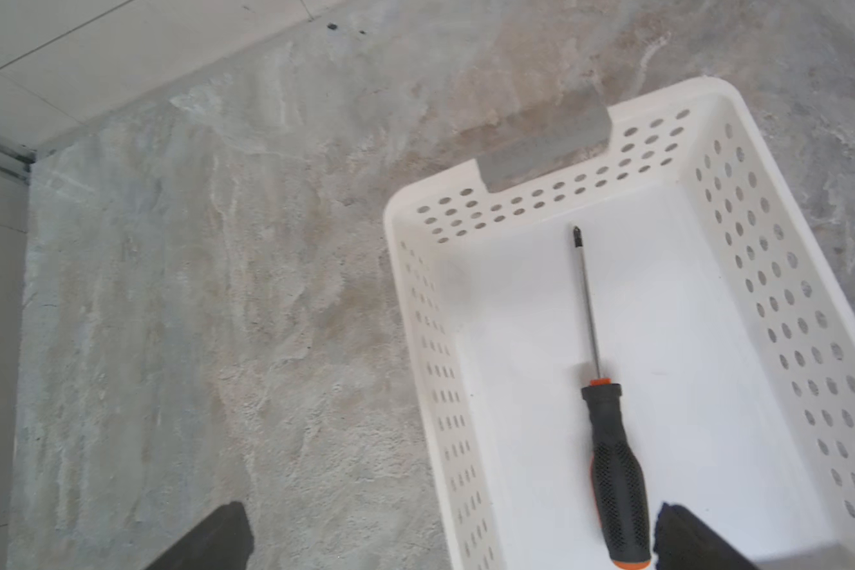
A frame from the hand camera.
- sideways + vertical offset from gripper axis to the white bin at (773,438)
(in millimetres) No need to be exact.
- 185 mm right and 116 mm down
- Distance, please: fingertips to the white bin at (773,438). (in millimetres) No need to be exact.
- 250 mm
